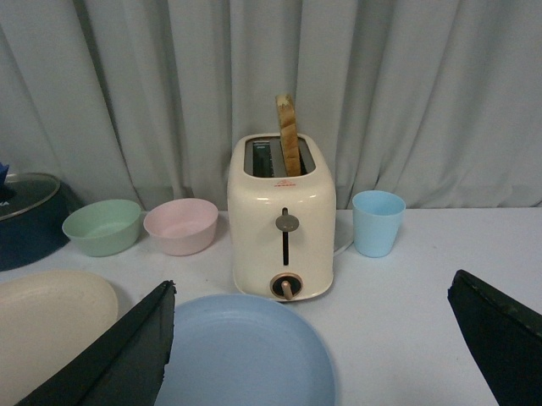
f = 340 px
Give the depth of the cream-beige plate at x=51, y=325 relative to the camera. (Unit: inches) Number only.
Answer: 16.1
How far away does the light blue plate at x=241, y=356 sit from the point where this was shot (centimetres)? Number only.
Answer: 36.4
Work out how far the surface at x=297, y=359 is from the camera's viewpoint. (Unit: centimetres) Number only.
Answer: 35.5
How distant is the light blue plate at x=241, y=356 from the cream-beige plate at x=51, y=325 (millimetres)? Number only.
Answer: 242
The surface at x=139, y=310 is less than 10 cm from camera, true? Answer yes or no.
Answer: Yes
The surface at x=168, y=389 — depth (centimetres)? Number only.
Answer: 33.3
